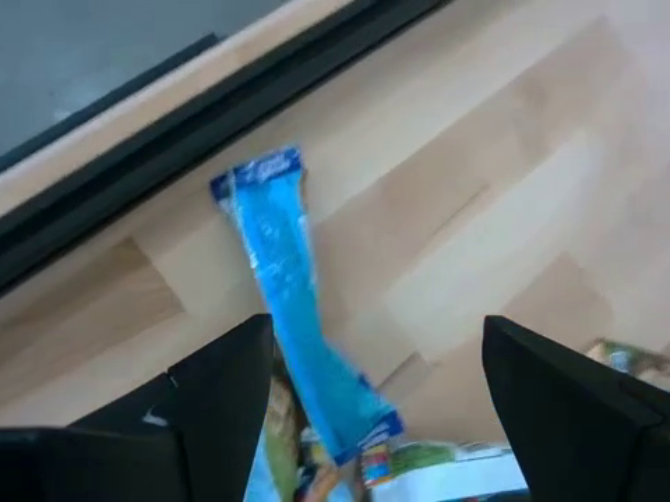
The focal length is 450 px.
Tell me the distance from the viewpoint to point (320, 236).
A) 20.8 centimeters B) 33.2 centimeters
A) 20.8 centimeters
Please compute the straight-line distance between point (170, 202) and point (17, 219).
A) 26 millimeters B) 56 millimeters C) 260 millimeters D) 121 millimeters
B) 56 millimeters
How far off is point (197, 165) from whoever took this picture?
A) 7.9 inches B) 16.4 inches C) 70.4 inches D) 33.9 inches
A) 7.9 inches
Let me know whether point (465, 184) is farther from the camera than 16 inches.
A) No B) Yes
A) No
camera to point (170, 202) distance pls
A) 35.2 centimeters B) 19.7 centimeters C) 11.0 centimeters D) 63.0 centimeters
B) 19.7 centimeters
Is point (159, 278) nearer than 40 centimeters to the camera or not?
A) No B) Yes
B) Yes
